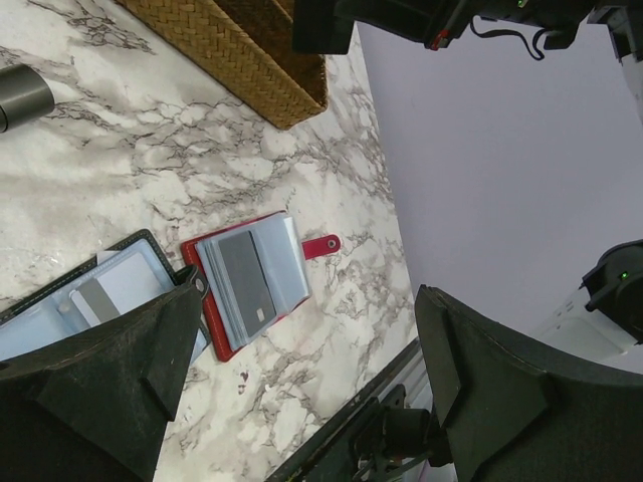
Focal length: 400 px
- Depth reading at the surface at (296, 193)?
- 48.3 centimeters.
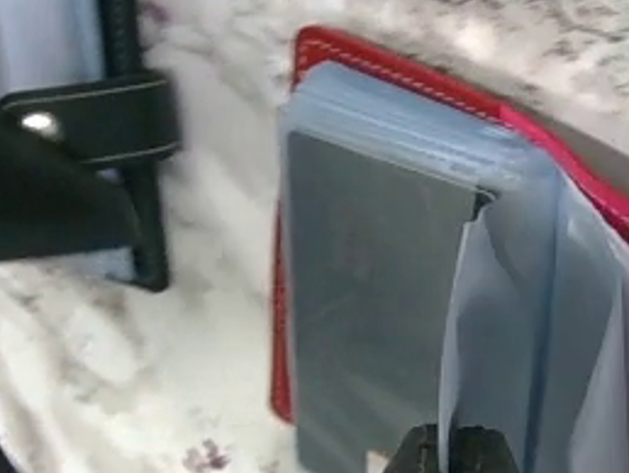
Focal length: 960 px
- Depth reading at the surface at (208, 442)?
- 29.3 centimeters.
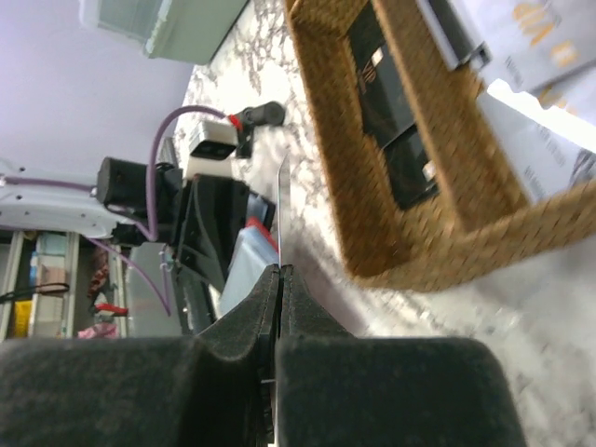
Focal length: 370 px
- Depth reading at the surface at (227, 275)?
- 37.0 centimeters.
